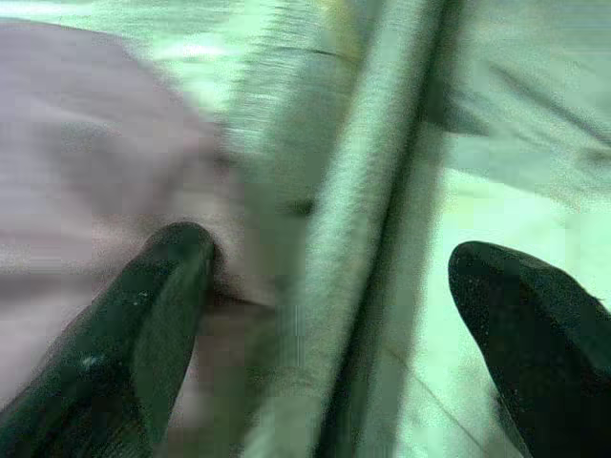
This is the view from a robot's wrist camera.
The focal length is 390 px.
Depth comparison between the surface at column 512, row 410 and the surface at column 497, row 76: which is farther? the surface at column 497, row 76
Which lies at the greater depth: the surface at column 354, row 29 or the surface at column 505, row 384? the surface at column 354, row 29
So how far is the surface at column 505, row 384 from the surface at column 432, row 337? approx. 52.5 centimeters
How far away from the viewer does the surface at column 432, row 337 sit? approx. 56.7 centimeters
